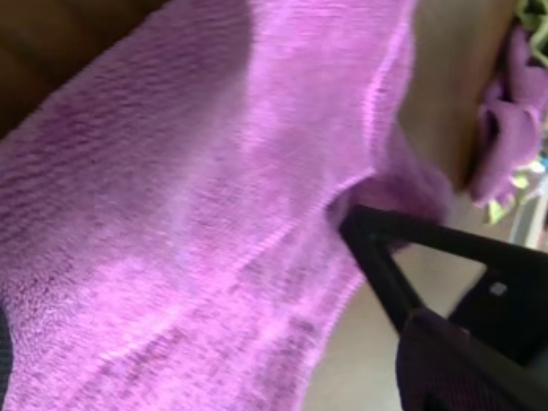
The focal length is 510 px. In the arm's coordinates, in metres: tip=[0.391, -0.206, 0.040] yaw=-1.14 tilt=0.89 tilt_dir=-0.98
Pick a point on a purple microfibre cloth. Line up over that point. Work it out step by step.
Purple microfibre cloth: at (518, 95)
Going straight down, the gripper lands at: (82, 273)
Offset right in the picture ≈ 0.421 m
Offset up in the picture ≈ -0.024 m (measured in the arm's xy plane; from this camera angle, the point appears above the landing spot)
Picture right, in the arm's axes = (cos(yaw), sin(yaw)) = (cos(-1.14), sin(-1.14)) = (0.418, -0.909)
Picture up, in the arm's axes = (-sin(yaw), cos(yaw)) = (0.909, 0.418)
Move = offset right × picture right + offset up × picture up = 0.421 × (0.418, -0.909) + (-0.024) × (0.909, 0.418) = (0.154, -0.393) m
Goal = tip + move = (0.391, -0.206) + (0.154, -0.393) = (0.545, -0.599) m
Distance to move = √(0.154² + (-0.393)²) = 0.422 m
Lined up before the move (within 0.02 m)? 0.422 ≥ 0.02, so no
